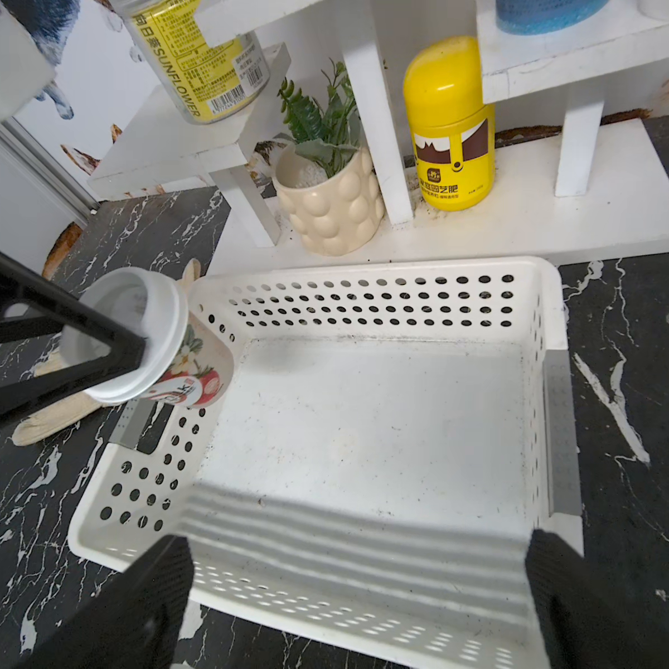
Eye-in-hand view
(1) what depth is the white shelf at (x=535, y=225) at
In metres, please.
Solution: That's 0.337 metres.
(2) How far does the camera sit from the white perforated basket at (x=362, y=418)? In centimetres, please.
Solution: 30.9 centimetres, roughly.
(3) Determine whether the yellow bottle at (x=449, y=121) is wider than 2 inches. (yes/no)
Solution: yes
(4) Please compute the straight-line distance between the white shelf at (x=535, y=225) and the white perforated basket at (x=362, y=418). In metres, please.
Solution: It comes to 0.223 metres.
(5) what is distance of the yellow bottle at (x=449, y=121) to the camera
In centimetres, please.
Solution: Close to 30.2 centimetres.
